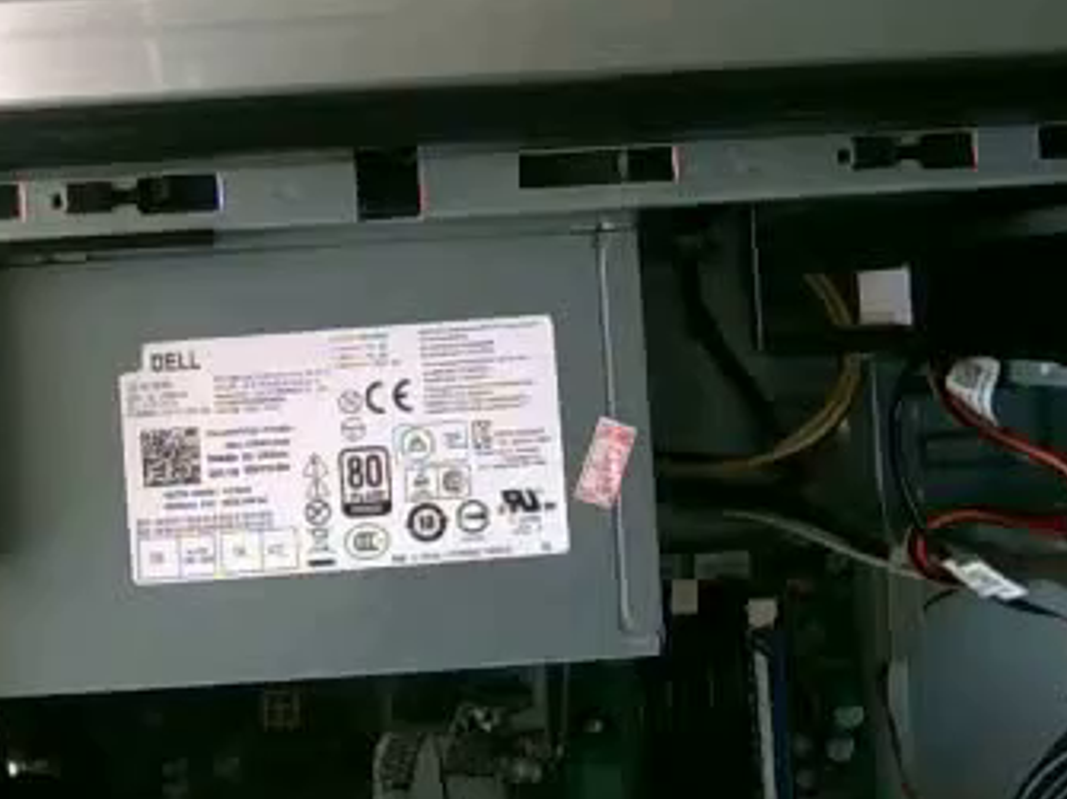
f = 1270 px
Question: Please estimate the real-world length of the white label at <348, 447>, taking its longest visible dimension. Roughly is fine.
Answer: 0.08 m

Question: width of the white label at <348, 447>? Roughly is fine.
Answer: 0.04 m

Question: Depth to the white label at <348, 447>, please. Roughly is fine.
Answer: 0.22 m

